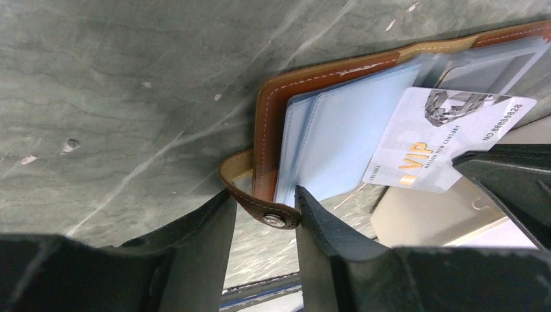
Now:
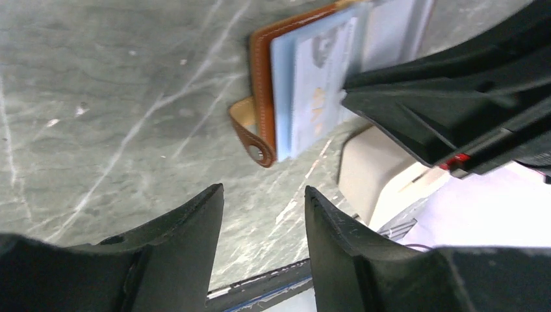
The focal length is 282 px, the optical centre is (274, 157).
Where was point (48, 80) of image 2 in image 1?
[20, 114]
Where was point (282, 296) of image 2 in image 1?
[278, 295]
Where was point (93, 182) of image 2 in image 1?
[84, 216]
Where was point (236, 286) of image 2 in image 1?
[233, 289]
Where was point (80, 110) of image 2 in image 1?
[67, 148]
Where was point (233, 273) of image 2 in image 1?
[233, 280]
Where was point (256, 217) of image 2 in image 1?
[270, 240]
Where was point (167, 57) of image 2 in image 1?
[196, 91]
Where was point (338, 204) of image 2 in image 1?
[358, 229]
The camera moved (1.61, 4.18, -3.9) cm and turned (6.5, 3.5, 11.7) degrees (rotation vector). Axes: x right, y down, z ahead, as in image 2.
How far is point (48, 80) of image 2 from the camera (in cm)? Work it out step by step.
Same point in image 1: (20, 114)
Lens distortion: small
Without the rotation = (20, 114) rotated by (-6.5, -3.5, -11.7) degrees = (-13, 202)
Parallax in y = 202 - 80 = 122 px
Pixels from centre = 202 - 157 = 45 px
Depth = (focal length * move down - pixels from centre * move ahead) / parallax = (282 * 4.18 - 45 * (-3.9)) / 122 = (1178.76 - (-175.5)) / 122 = 1354.26 / 122 = 11.1 cm
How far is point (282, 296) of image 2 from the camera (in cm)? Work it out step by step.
Same point in image 1: (278, 295)
Lens distortion: small
Without the rotation = (278, 295) rotated by (-6.5, -3.5, -11.7) degrees = (294, 334)
Parallax in y = 334 - 296 = 38 px
Pixels from centre = 334 - 157 = 177 px
Depth = (focal length * move down - pixels from centre * move ahead) / parallax = (282 * 4.18 - 177 * (-3.9)) / 38 = (1178.76 - (-690.3)) / 38 = 1869.06 / 38 = 49.2 cm
